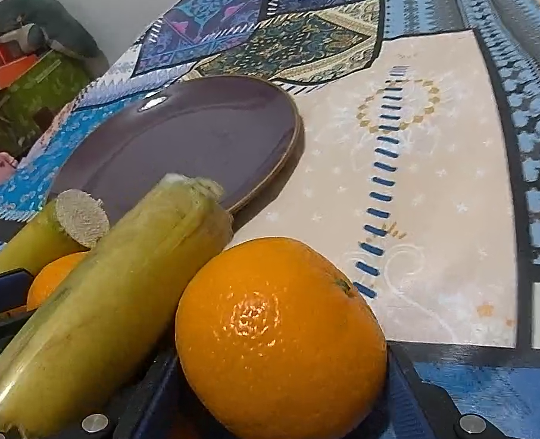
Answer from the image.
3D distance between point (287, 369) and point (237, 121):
21.1 centimeters
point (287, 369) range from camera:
8.3 centimeters
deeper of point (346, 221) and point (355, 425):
point (346, 221)
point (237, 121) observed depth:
26.3 centimeters
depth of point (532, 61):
17.1 centimeters
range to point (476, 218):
13.8 centimeters
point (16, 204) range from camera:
31.8 centimeters
